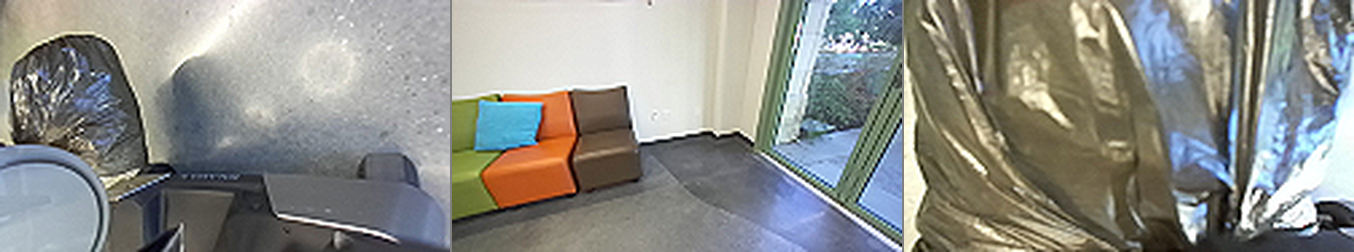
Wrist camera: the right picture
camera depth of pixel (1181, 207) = 129 mm
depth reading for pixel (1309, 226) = 184 mm
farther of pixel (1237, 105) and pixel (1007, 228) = Pixel (1007, 228)
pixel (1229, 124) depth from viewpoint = 128 mm
